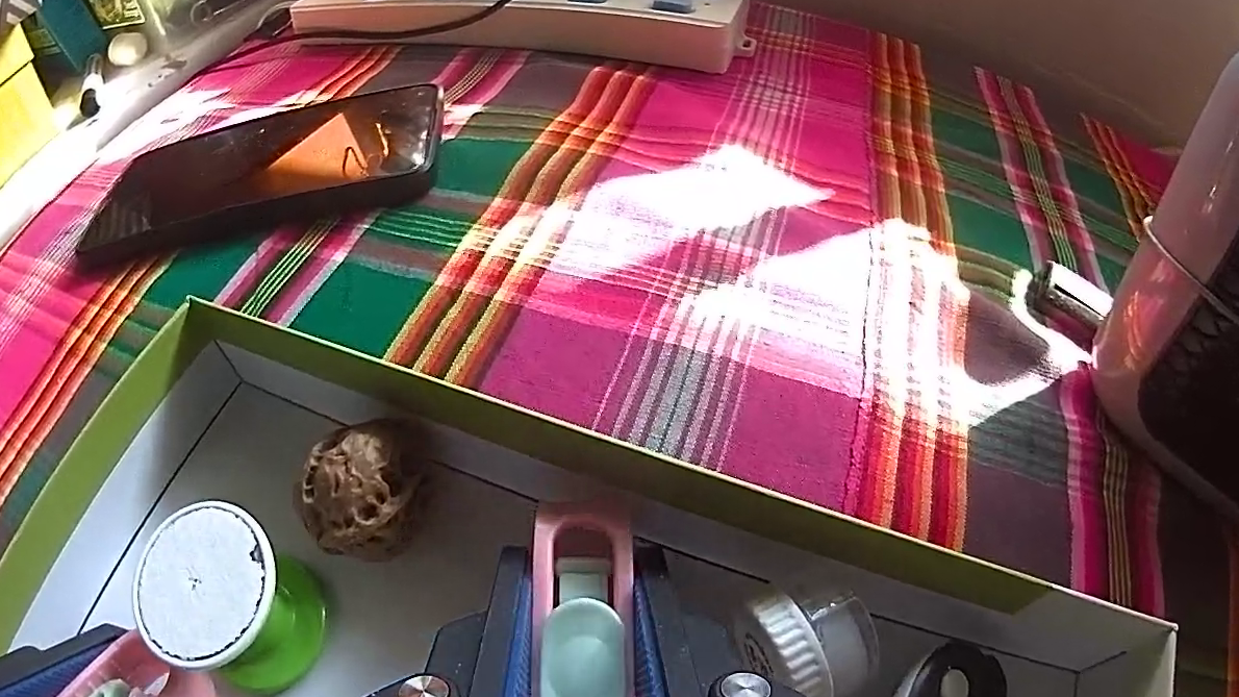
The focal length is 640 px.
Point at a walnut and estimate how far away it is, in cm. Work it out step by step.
Location: (361, 486)
Edges: (348, 554), (371, 422)
Size in pixels = √((371 - 348)² + (554 - 422)²) = 134 px
Physical size ≈ 2.7 cm
Distance = focal length × physical size / size in pixels = 640 × 2.7 / 134 = 12.9 cm
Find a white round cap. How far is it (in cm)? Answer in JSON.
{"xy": [205, 579], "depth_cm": 10.2}
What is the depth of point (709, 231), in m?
0.193
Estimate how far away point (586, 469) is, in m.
0.122
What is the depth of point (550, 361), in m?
0.167
